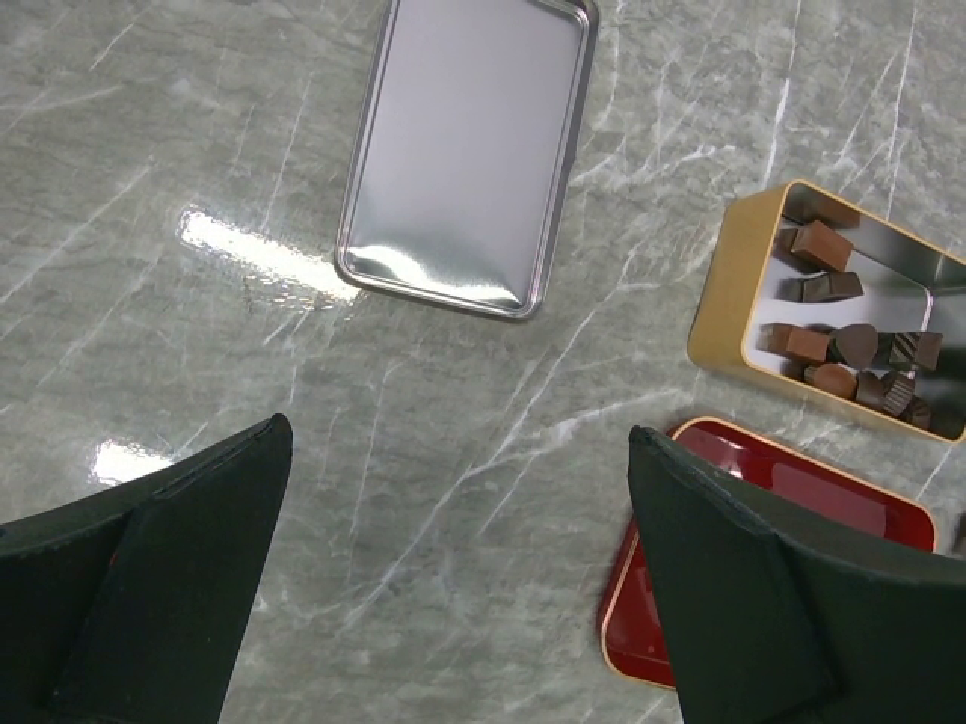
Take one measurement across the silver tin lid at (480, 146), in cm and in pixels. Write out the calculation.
Actual size ≈ 12.4 cm
Opposite edges: (359, 121), (570, 165)
Apparent size = √((570 - 359)² + (165 - 121)²) = 216 px
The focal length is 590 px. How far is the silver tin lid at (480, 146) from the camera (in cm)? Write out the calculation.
Distance from the camera = focal length × actual size / apparent size = 590 × 12.4 / 216 = 33.9 cm
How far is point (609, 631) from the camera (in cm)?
36.4
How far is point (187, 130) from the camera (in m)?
0.294
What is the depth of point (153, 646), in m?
0.089
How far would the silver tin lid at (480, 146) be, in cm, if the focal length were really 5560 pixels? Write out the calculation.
Distance from the camera = focal length × actual size / apparent size = 5560 × 12.4 / 216 = 319.2 cm
